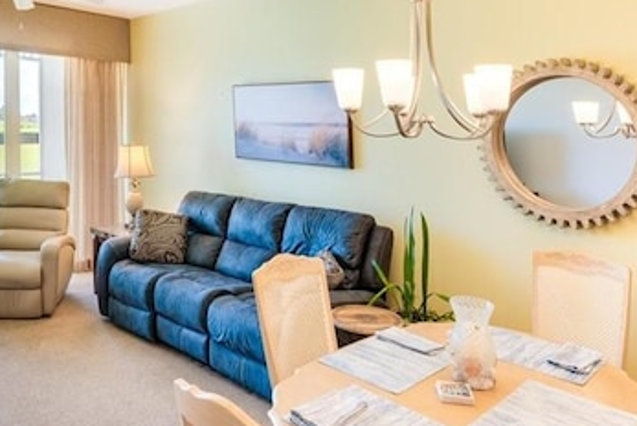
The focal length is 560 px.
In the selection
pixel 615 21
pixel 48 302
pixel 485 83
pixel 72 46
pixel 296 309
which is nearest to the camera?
pixel 485 83

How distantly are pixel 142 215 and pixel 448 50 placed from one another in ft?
8.63

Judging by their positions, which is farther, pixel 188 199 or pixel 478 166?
pixel 188 199

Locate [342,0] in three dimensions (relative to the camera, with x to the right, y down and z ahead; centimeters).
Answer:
(16, -152, 396)

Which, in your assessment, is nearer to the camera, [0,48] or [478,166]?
[478,166]

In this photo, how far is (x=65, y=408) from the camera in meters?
2.97

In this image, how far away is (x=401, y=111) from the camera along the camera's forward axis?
6.50 feet

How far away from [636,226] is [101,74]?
4.87 metres

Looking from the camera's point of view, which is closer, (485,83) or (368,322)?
(485,83)

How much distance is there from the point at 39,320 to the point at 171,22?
10.0 ft

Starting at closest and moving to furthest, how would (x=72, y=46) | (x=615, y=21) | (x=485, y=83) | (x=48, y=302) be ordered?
(x=485, y=83) → (x=615, y=21) → (x=48, y=302) → (x=72, y=46)

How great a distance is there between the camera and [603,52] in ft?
9.85

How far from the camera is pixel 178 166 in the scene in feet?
17.9

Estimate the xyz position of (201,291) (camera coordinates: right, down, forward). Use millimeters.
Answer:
(-779, 507, 3627)

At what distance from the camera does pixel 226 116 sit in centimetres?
493

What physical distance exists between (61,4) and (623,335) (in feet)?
16.8

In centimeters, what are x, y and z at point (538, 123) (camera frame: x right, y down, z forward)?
(119, -50, 327)

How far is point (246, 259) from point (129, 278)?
35.0 inches

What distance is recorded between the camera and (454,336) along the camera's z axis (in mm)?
1917

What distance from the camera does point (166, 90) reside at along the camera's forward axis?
5.49 m

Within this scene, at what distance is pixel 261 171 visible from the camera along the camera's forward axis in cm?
468

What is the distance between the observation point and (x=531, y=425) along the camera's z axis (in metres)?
1.66

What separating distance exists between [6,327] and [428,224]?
319 centimetres
